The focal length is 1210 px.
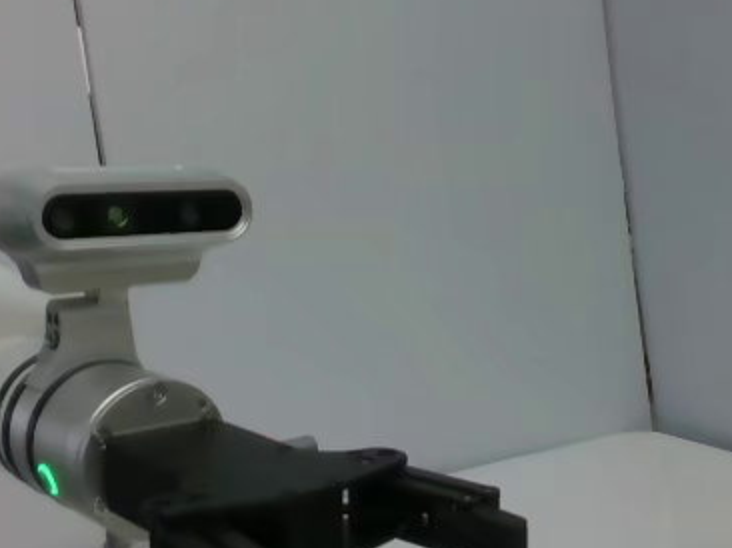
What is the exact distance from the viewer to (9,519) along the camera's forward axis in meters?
0.81

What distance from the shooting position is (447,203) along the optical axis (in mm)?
903

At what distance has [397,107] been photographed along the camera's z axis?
886mm

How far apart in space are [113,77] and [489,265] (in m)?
0.31

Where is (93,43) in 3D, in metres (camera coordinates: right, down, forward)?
(-0.181, -0.154, 0.811)

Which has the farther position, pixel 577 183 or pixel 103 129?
pixel 577 183

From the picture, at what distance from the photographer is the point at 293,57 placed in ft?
2.81

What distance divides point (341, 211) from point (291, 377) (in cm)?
12.5

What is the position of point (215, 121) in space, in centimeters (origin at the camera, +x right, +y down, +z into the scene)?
(-10.5, -10.6, 84.1)

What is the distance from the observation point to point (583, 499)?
2.640 feet

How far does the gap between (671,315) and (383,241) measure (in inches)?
9.15

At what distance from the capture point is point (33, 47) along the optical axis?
2.611 ft

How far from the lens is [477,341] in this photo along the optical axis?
91.7cm

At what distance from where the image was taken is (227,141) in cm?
84.4

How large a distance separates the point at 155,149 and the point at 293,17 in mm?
137

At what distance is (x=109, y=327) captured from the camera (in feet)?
1.56

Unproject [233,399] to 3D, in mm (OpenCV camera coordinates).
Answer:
(-93, 88, 855)

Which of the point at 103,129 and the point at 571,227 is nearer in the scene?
the point at 103,129

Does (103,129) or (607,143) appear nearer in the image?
(103,129)

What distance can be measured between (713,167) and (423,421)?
0.919 ft

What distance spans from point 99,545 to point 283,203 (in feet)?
0.86
